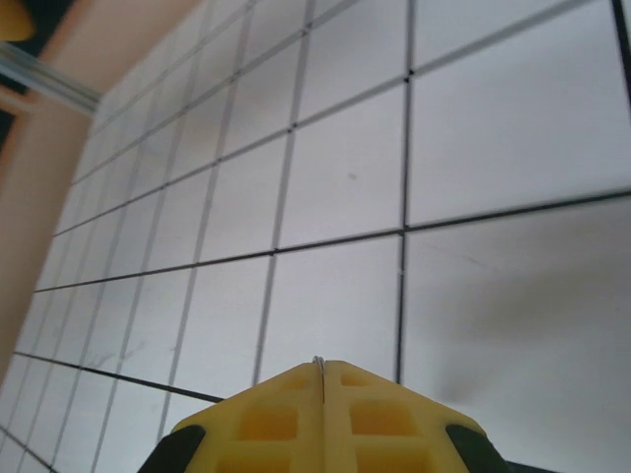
Would you say the point at <307, 291> sits under 340 millimetres away from the camera? (Y/N)
Answer: Y
Say the depth of the point at <297, 311>. Tell me briefly.
Answer: 237 millimetres.
distance camera the point at <583, 334>
Answer in a sentence.
Answer: It's roughly 139 millimetres from the lens.
